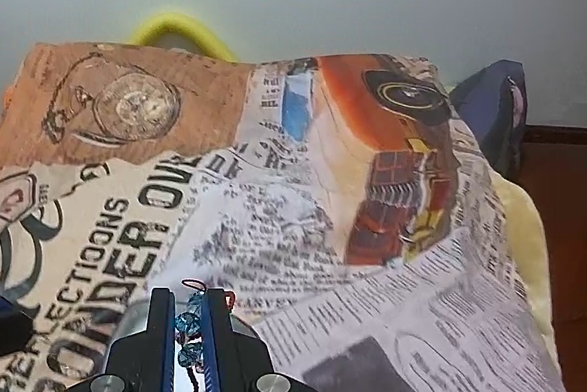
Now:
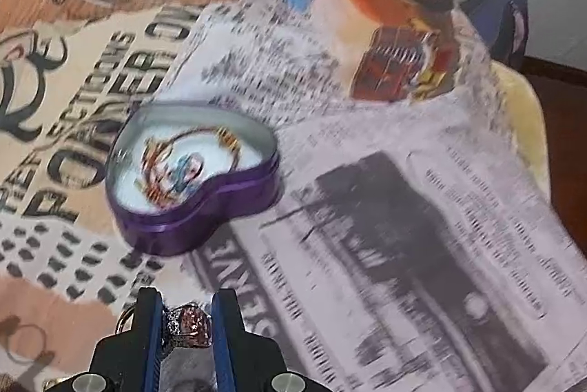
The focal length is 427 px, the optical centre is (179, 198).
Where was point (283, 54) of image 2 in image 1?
[276, 219]
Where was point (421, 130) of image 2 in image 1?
[412, 302]
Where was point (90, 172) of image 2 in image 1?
[87, 362]
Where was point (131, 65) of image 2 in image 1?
[125, 238]
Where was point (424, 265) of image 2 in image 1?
out of view
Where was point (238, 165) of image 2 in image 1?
hidden
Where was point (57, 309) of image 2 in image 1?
out of view
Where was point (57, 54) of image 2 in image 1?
[52, 221]
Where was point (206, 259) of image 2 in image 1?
out of view
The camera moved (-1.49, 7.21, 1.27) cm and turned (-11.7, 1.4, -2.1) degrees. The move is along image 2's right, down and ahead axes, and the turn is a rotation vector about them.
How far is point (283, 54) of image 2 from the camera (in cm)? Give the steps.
Same point in image 1: (276, 219)
Lens distortion: too large to triangulate
Depth ≈ 35.2 cm
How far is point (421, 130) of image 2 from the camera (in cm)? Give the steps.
Same point in image 1: (412, 302)
Lens distortion: too large to triangulate
Depth ≈ 26.3 cm
